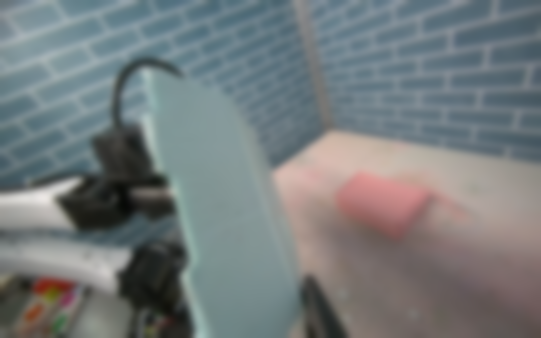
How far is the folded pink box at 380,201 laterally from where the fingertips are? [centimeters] 22.7 to the right
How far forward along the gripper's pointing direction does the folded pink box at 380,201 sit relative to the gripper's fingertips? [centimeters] 27.5
